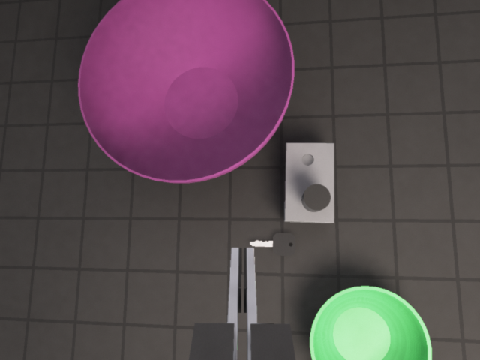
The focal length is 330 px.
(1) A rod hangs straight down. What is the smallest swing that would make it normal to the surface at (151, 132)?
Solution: 37 degrees.
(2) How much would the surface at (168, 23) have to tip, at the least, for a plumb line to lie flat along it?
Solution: 41 degrees.
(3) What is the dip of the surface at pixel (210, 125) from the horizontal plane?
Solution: 0 degrees.
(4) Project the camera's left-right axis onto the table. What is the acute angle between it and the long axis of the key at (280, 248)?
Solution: 2 degrees.
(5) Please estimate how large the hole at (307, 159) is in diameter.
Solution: 1.2 cm.
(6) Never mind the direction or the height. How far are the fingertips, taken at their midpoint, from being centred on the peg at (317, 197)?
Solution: 6.6 cm.
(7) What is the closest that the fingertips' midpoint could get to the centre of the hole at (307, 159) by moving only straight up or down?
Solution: 9.4 cm.
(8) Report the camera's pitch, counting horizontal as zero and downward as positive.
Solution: 79 degrees.
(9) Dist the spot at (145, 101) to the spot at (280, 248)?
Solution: 22.1 cm.
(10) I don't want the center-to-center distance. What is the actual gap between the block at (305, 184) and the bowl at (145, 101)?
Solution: 2.1 cm.
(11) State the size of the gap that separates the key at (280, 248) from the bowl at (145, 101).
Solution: 8.4 cm.
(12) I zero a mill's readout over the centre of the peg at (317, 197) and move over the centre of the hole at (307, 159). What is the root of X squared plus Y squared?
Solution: 4.0 cm.
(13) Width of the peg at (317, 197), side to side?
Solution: 2.3 cm.
